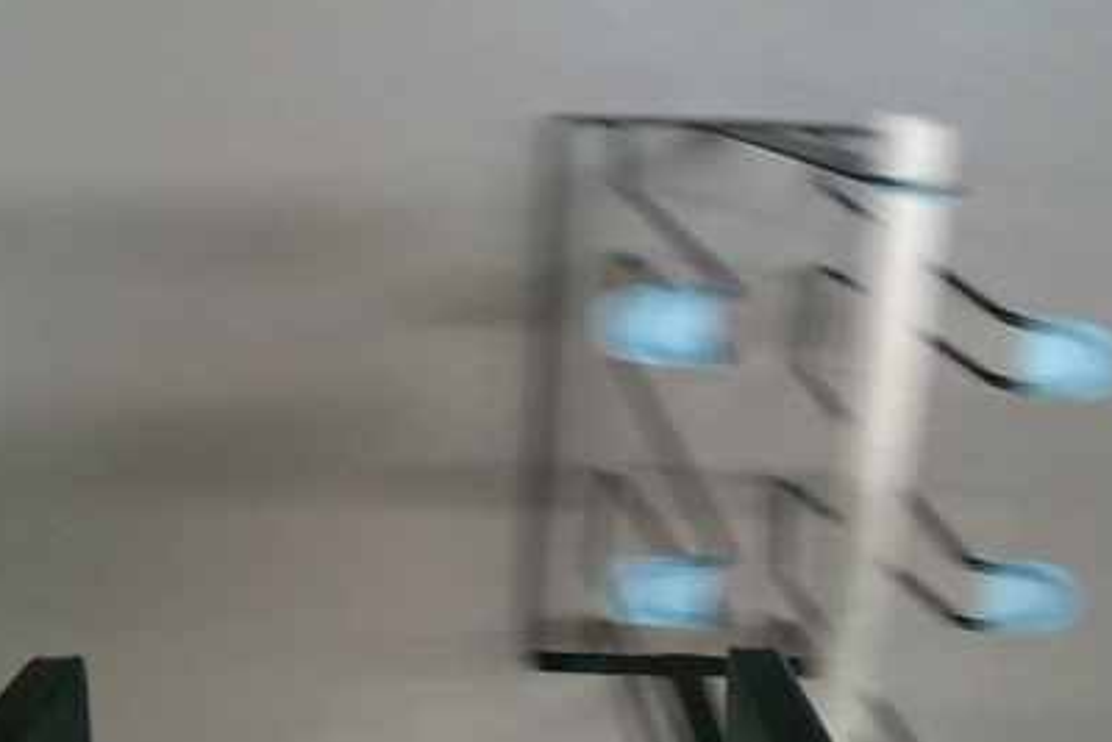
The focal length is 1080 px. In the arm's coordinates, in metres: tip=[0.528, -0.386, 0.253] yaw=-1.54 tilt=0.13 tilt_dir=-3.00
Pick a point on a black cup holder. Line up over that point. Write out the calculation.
Black cup holder: pixel (807, 451)
Where the gripper would land: (443, 280)
Offset right in the picture ≈ 0.144 m
Offset up in the picture ≈ -0.074 m
Picture right, in the arm's axes = (cos(yaw), sin(yaw)) = (cos(-1.54), sin(-1.54)) = (0.031, -1.000)
Picture up, in the arm's axes = (-sin(yaw), cos(yaw)) = (1.000, 0.031)
Move = offset right × picture right + offset up × picture up = 0.144 × (0.031, -1.000) + (-0.074) × (1.000, 0.031) = (-0.070, -0.146) m
New position = tip + move = (0.528, -0.386) + (-0.070, -0.146) = (0.458, -0.532) m
Distance to move = √((-0.070)² + (-0.146)²) = 0.162 m
Lined up before the move (within 0.02 m)? 0.162 ≥ 0.02, so no
